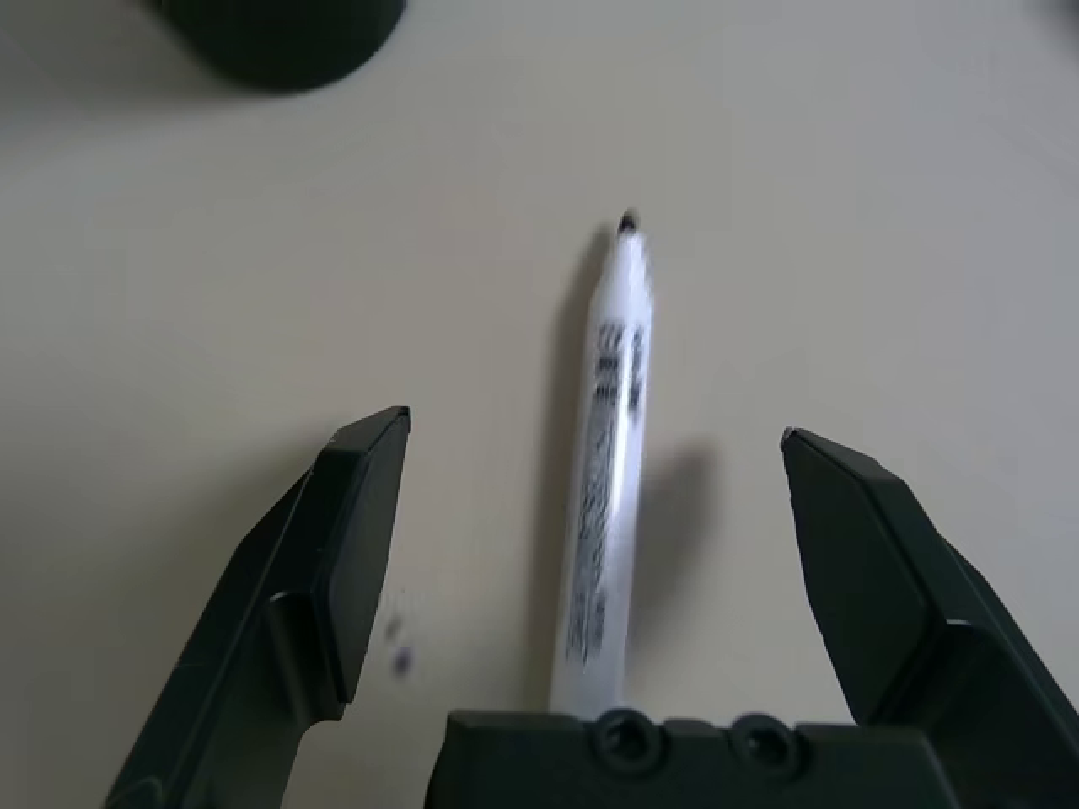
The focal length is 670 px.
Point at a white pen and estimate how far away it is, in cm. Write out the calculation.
Position in the image: (607, 457)
Edge pixels: (573, 461), (640, 468)
Size in the image = √((640 - 573)² + (468 - 461)²) = 67 px
Real size ≈ 1.4 cm
Depth = focal length × real size / size in the image = 670 × 1.4 / 67 = 14.0 cm
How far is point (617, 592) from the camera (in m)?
0.14
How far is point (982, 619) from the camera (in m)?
0.08
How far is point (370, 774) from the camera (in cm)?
14.1
